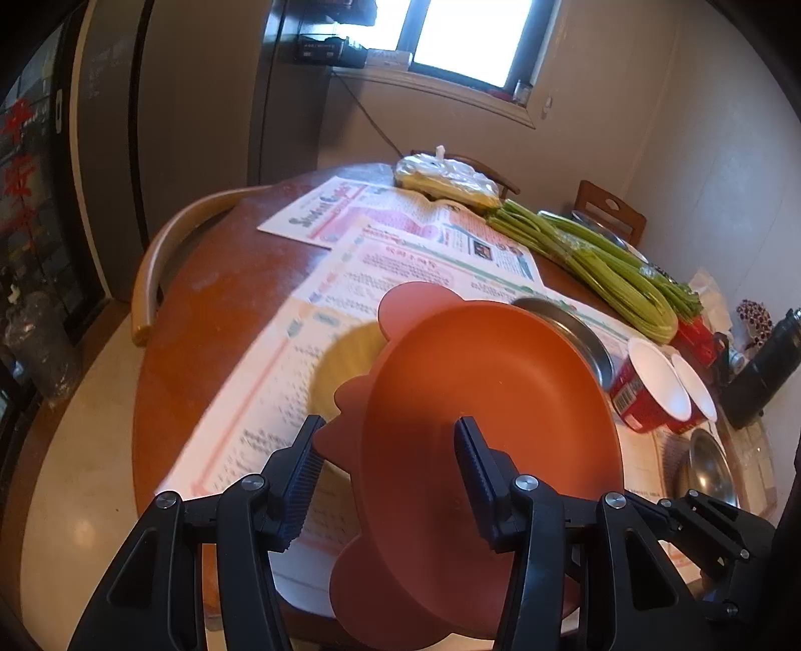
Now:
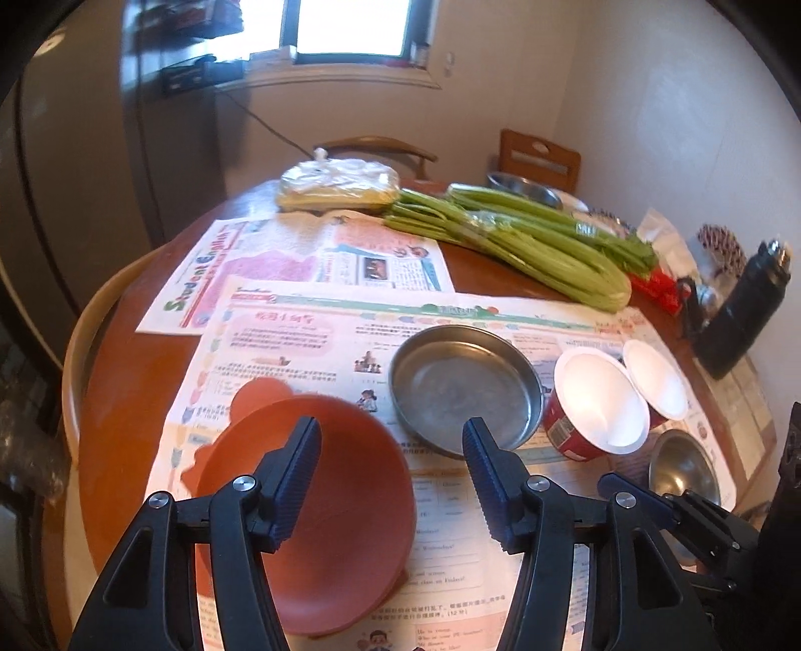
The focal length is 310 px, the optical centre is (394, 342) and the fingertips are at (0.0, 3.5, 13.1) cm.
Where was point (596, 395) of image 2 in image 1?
[655, 374]
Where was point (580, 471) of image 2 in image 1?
[636, 440]
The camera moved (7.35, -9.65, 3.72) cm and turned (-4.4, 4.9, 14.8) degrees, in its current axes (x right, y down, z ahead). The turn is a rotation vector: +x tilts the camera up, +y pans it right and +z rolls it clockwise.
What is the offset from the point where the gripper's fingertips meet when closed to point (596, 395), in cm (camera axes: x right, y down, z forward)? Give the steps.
In image 1: (655, 374)
Lens distortion: too large to triangulate
Depth by eye ≈ 25.6 cm
Right of the camera ≈ 20.0 cm
Down from the camera ≈ 5.2 cm
Offset = (right, down, depth) - fingertips = (20.0, 5.2, 25.6) - (0.0, 3.5, 13.1) = (20.0, 1.7, 12.5) cm
If I closed now, would that point be between the fingertips? no
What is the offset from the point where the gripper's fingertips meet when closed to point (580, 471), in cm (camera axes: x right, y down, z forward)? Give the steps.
In image 1: (636, 440)
Lens distortion: too large to triangulate
Depth by eye ≈ 21.8 cm
Right of the camera ≈ 16.3 cm
Down from the camera ≈ 11.3 cm
Offset = (right, down, depth) - fingertips = (16.3, 11.3, 21.8) - (0.0, 3.5, 13.1) = (16.3, 7.8, 8.7) cm
If I closed now, would that point be between the fingertips? no
